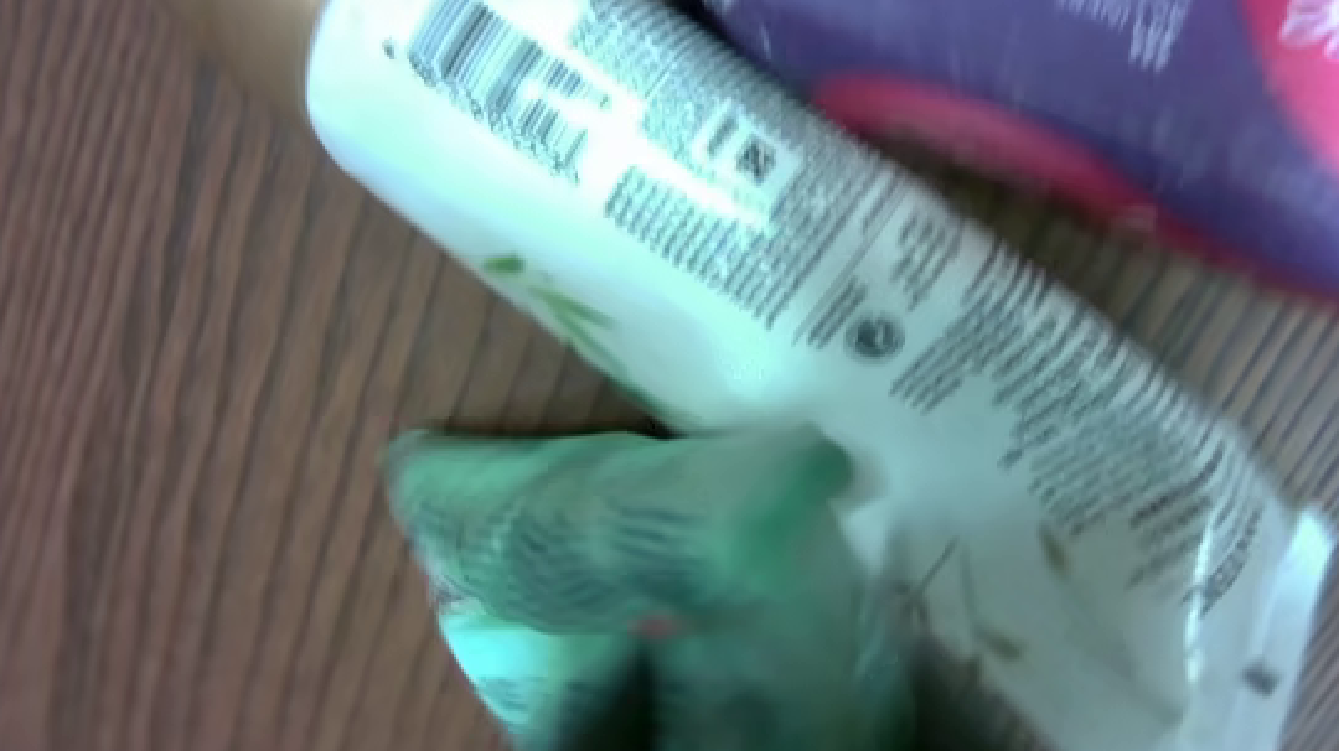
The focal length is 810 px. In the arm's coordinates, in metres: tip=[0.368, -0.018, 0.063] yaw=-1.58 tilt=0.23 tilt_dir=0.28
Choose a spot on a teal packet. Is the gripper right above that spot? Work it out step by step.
Teal packet: at (623, 548)
Spot straight below the gripper: (777, 678)
Gap right in the image: about -0.019 m
Gap up in the image: about 0.013 m
Image right, in the arm's axes = (cos(yaw), sin(yaw)) = (cos(-1.58), sin(-1.58)) = (-0.009, -1.000)
Image up, in the arm's axes = (-sin(yaw), cos(yaw)) = (1.000, -0.009)
Move = gap right * image right + gap up * image up = -0.019 * (-0.009, -1.000) + 0.013 * (1.000, -0.009) = (0.013, 0.019) m
New position = tip + move = (0.368, -0.018) + (0.013, 0.019) = (0.381, 0.001) m
Length of the move = sqrt(0.013^2 + 0.019^2) = 0.023 m
Lined up (within 0.02 m)? 0.023 >= 0.02, so no
